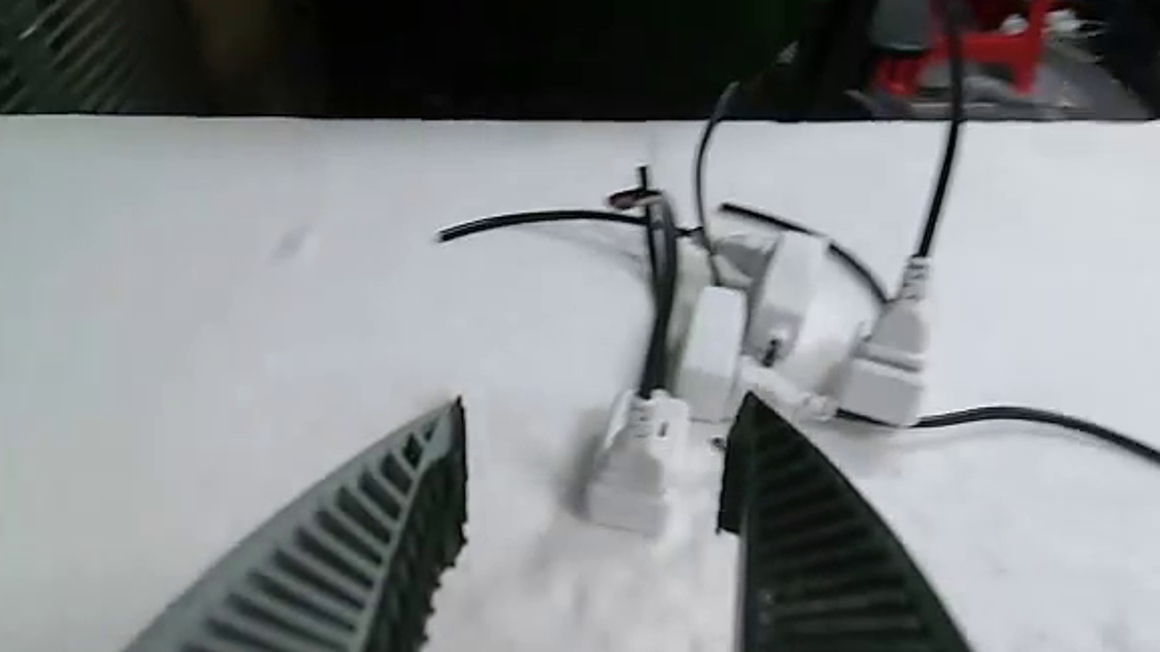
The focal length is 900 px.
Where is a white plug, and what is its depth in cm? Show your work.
Location: (641, 454)
Endpoints: (599, 450), (677, 468)
Apparent size = sqrt((677 - 599)**2 + (468 - 450)**2) = 80 px
Real size ~ 2.8 cm
Depth = focal length * real size / apparent size = 900 * 2.8 / 80 = 31.5 cm
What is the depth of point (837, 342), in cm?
38.7
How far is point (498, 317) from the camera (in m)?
0.403
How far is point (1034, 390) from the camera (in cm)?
36.5
